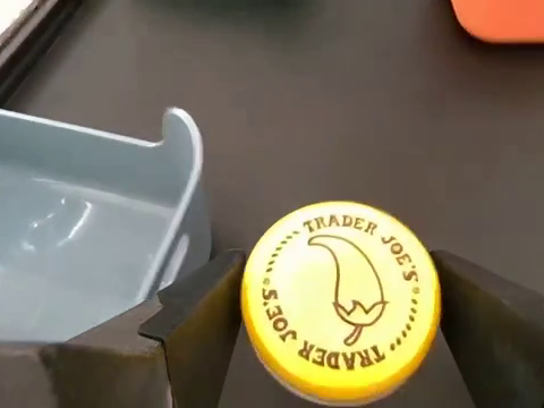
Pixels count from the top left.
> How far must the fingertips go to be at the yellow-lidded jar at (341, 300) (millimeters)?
26 mm
